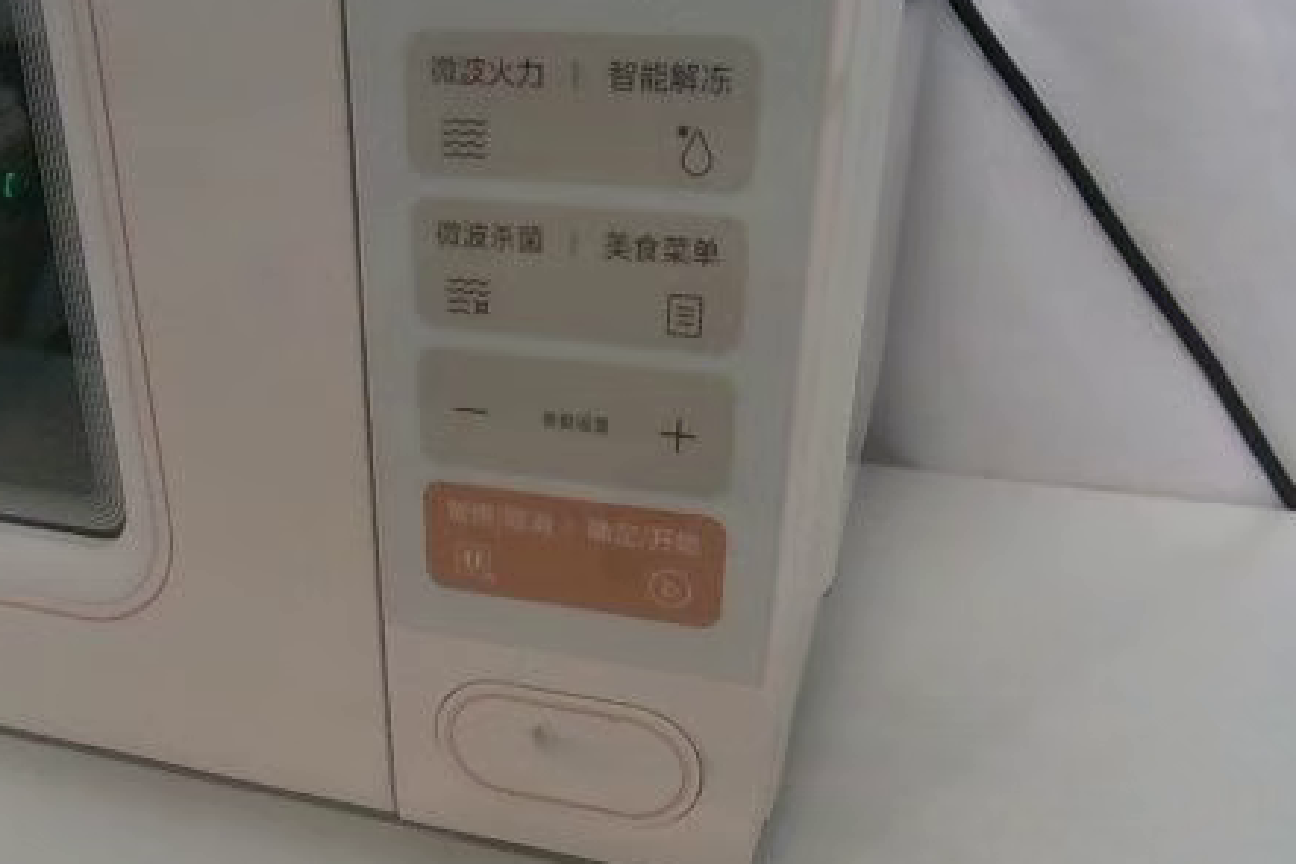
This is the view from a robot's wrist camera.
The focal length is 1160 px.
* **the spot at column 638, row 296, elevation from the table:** 142 mm
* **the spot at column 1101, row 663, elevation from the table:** 0 mm
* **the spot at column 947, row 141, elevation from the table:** 131 mm
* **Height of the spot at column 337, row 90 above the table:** 173 mm
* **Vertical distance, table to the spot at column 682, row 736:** 55 mm
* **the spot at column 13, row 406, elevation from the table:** 104 mm
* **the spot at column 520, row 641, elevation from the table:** 71 mm
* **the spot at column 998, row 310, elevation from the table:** 67 mm
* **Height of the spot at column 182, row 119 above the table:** 167 mm
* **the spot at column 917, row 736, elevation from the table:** 0 mm
